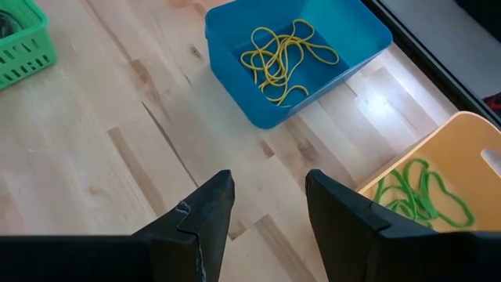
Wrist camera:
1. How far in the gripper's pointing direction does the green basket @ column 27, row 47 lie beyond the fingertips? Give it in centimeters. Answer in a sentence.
The green basket @ column 27, row 47 lies ahead of the gripper tips, along the gripper axis, by 14.1cm.
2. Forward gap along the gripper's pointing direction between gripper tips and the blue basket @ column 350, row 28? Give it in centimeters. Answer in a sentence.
For the fingertips to be even with the blue basket @ column 350, row 28, the arm must advance 25.1cm.
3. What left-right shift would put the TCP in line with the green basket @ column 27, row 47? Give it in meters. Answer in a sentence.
The off-center distance of the green basket @ column 27, row 47 from the gripper centerline is 0.208m to the left.
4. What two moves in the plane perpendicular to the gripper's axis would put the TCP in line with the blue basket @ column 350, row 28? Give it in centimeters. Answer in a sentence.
The sideways and vertical offset from the gripper's axis to the blue basket @ column 350, row 28 is 11.6cm to the right and 7.3cm up.
